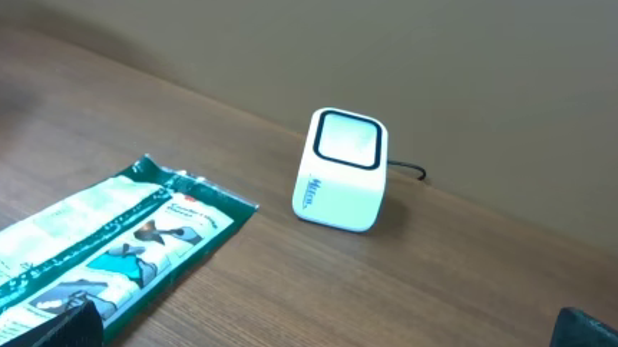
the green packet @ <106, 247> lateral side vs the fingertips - left
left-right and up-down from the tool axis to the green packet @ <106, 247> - left 168 mm, down 135 mm
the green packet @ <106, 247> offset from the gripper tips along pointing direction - 219 mm
